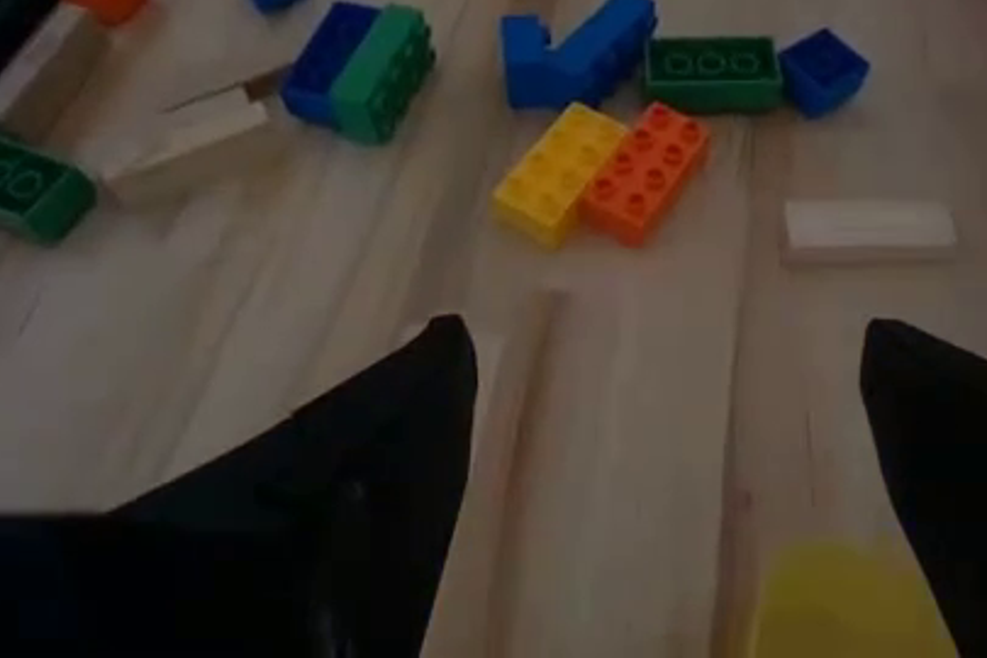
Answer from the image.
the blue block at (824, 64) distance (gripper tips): 30.4 cm.
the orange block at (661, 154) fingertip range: 24.7 cm.
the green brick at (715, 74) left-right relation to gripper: Right.
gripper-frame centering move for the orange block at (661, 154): Right by 1.2 cm, then down by 3.5 cm.
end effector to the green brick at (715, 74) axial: 28.4 cm.
